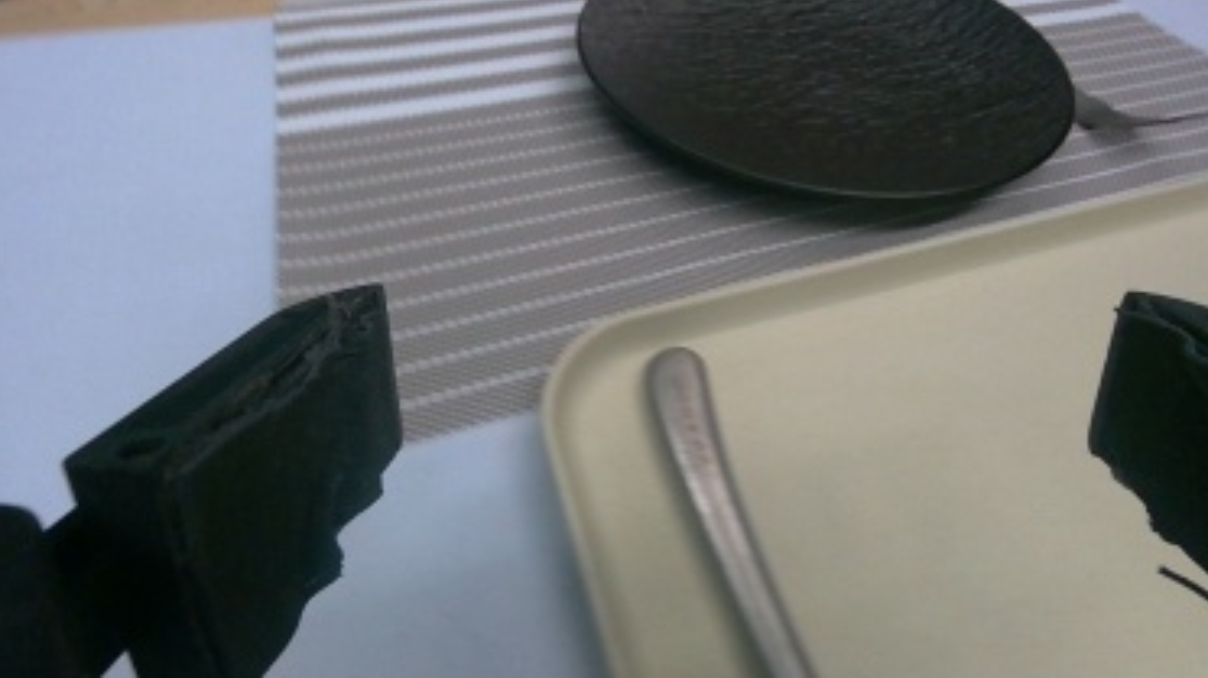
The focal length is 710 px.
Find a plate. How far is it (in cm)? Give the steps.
Position in the image: (806, 63)
Endpoints: (580, 38), (1073, 99)
Apparent size = sqrt((1073 - 580)^2 + (99 - 38)^2) = 497 px
True size: about 20.2 cm
Distance from the camera = focal length * true size / apparent size = 710 * 20.2 / 497 = 28.9 cm
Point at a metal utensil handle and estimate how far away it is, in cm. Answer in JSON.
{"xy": [677, 374], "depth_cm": 19.8}
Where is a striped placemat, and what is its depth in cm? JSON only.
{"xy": [469, 189], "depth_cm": 25.5}
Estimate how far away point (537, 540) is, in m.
0.171
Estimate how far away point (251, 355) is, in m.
0.071
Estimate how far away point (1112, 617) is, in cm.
16.6
